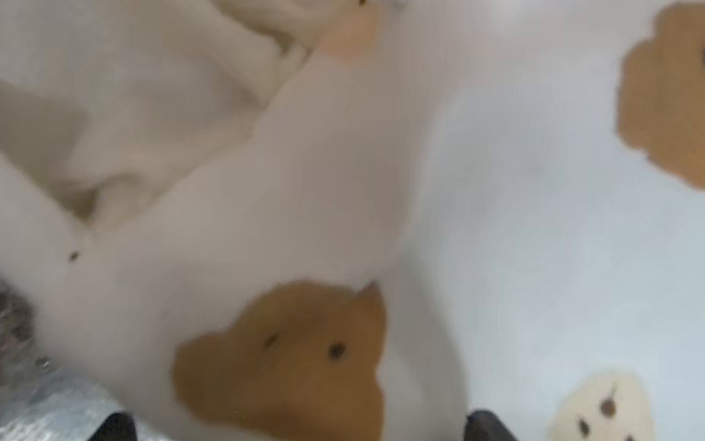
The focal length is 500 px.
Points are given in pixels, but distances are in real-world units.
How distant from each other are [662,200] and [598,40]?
0.036 meters

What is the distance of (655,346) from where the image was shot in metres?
0.128

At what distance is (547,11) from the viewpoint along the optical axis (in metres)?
0.085

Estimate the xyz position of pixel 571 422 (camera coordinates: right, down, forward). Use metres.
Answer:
(0.047, 0.041, 0.122)

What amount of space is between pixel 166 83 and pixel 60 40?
0.069ft

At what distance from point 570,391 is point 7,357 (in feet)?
0.436

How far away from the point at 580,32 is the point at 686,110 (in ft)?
0.077

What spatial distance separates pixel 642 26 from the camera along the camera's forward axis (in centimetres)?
8.7

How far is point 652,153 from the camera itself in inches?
3.79

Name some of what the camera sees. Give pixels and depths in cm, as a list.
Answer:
- cream inner cushion (85,62): 8.8 cm

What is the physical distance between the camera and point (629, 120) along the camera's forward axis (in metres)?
0.092

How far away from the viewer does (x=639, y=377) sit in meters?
0.129

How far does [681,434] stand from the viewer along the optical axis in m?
0.140

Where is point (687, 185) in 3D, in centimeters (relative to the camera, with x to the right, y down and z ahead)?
(6.3, -0.7, 10.2)

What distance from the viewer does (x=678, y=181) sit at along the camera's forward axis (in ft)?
0.333
